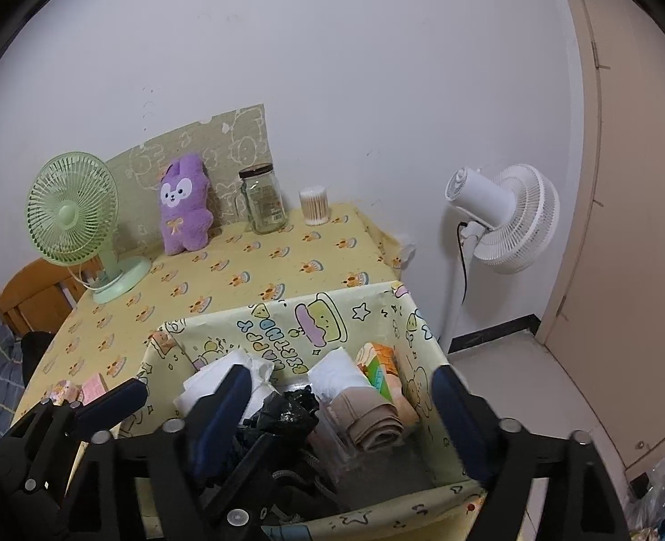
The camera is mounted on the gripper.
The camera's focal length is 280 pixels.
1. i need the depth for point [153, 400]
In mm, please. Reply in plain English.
Looks like 146 mm.
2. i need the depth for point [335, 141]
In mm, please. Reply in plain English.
Looks like 617 mm.
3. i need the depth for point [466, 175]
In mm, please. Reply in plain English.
Looks like 530 mm.
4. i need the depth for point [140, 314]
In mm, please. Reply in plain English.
Looks like 388 mm.
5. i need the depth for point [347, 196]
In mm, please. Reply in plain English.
Looks like 690 mm.
